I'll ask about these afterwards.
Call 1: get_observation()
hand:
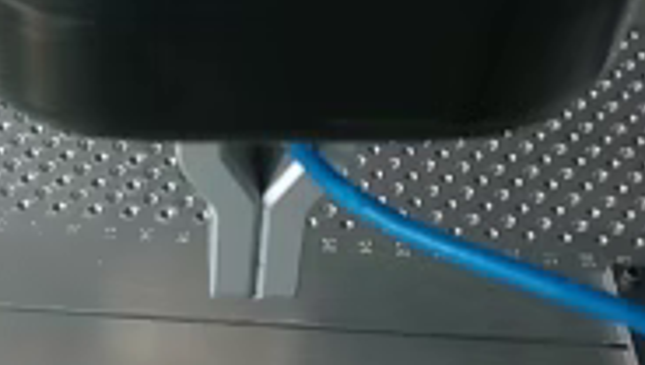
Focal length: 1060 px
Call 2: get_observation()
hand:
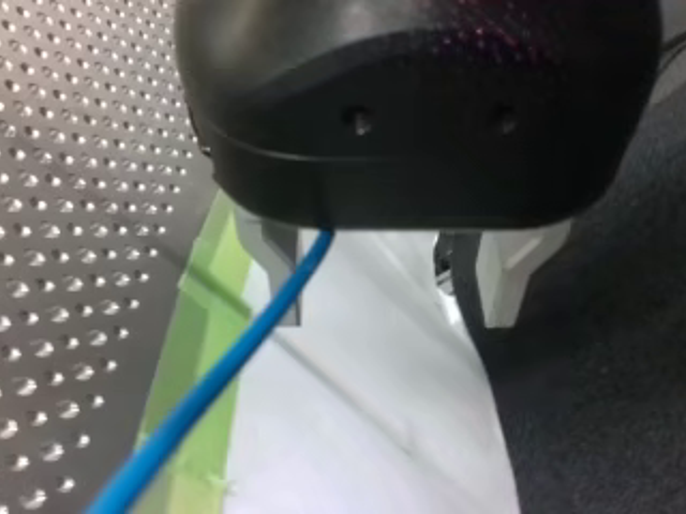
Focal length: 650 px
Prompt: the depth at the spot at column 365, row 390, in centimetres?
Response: 46.8 cm or so.

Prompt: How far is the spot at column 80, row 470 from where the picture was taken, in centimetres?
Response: Close to 26.0 cm.

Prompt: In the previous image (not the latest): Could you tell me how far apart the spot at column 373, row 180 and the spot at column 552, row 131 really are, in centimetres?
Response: Best guess: 12.3 cm.

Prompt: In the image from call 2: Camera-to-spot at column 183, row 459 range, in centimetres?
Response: It's 30.4 cm away.

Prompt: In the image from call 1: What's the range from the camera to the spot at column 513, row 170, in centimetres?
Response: It's 64.3 cm away.

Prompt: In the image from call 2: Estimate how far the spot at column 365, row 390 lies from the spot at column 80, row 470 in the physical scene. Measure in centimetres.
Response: roughly 24.1 cm

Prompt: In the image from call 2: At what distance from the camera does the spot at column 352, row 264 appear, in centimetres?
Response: The depth is 55.9 cm.

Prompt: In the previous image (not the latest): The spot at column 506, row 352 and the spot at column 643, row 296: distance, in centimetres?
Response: Straight line: 8.6 cm.

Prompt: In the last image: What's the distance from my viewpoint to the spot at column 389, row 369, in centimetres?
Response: About 51.9 cm from the camera.

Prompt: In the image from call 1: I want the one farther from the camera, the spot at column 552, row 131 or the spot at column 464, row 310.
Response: The spot at column 552, row 131 is the more distant one.

